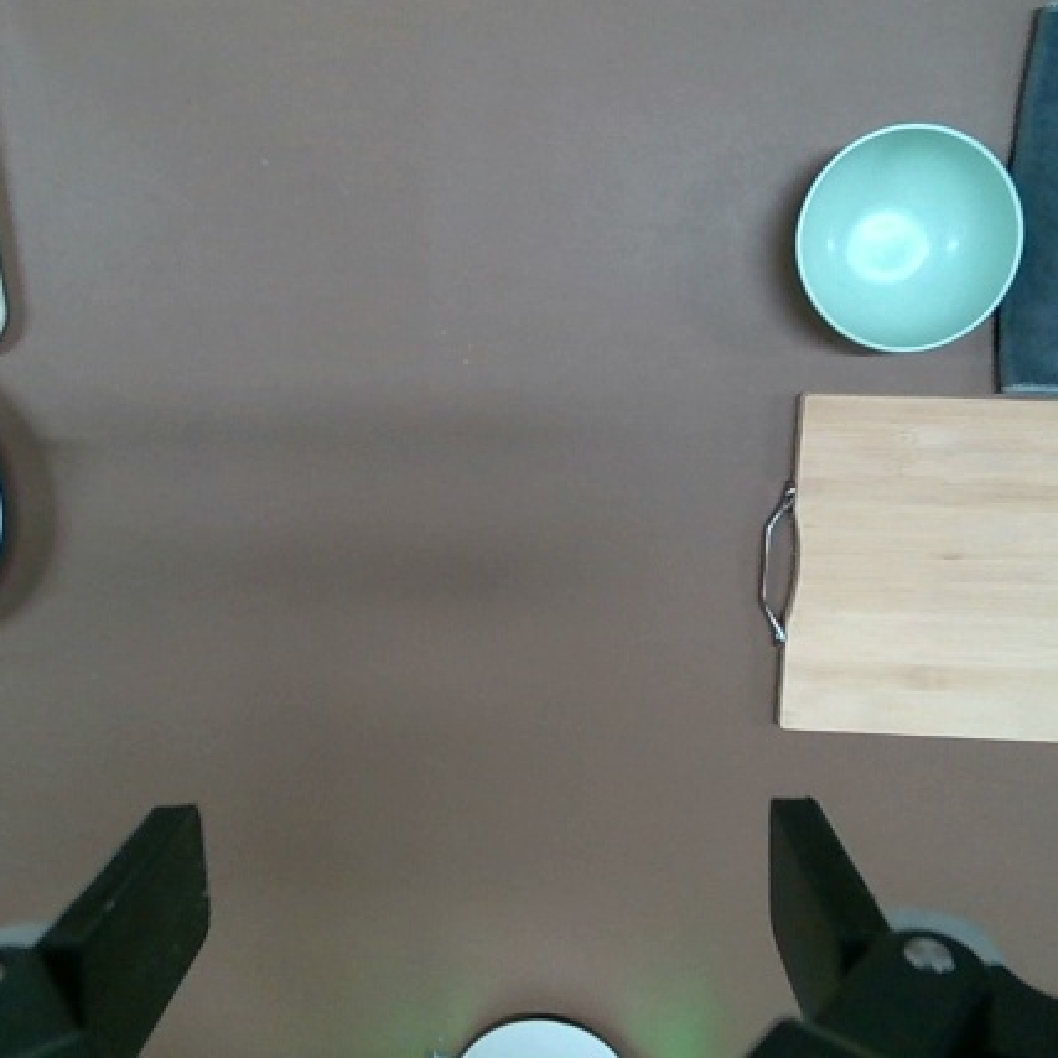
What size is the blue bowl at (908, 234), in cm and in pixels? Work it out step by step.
Physical size ≈ 13.2 cm
Edge pixels: (796, 237), (1022, 237)
Size in the image = 1022 − 796 = 226 px
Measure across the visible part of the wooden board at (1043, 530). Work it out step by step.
Physical size ≈ 23.5 cm
Edge pixels: (1034, 738), (1050, 401)
Size in the image = √((1050 − 1034)² + (738 − 401)²) = 337 px
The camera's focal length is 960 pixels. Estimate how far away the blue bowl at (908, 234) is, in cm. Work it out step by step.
Distance = focal length × physical size ÷ size in the image = 960 × 13.2 ÷ 226 = 56.1 cm
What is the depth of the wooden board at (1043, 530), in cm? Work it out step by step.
Distance = focal length × physical size ÷ size in the image = 960 × 23.5 ÷ 337 = 66.9 cm
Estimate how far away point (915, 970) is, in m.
0.101
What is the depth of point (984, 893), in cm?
69.4
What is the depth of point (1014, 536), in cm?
63.9
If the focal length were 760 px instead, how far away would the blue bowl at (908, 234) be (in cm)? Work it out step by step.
Distance = focal length × physical size ÷ size in the image = 760 × 13.2 ÷ 226 = 44.4 cm
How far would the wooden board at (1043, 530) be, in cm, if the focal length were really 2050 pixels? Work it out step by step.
Distance = focal length × physical size ÷ size in the image = 2050 × 23.5 ÷ 337 = 143.0 cm
